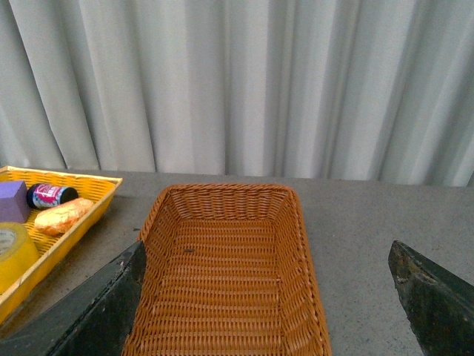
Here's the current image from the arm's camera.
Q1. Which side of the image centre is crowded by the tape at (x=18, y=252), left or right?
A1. left

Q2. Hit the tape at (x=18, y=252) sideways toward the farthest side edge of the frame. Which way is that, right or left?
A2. right

